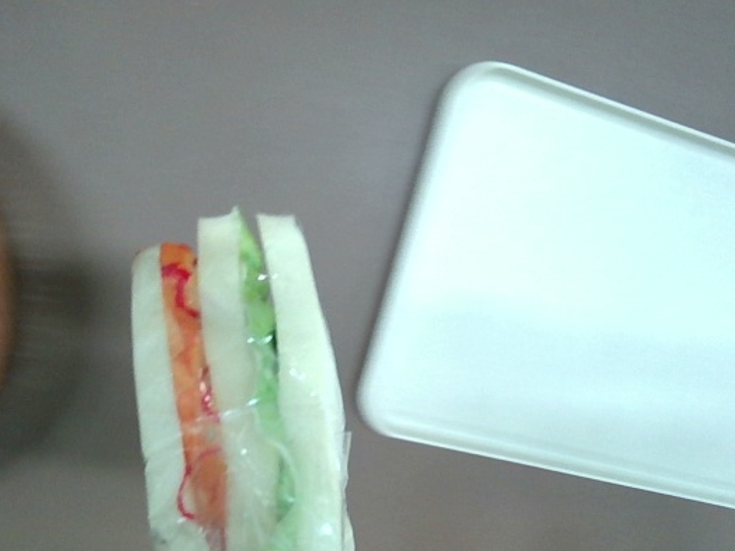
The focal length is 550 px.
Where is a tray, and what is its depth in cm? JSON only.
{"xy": [595, 283], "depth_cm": 40.4}
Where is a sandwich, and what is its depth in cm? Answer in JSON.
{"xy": [236, 411], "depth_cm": 10.9}
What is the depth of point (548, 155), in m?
0.38
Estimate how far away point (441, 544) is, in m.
0.44
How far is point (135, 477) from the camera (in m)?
0.40
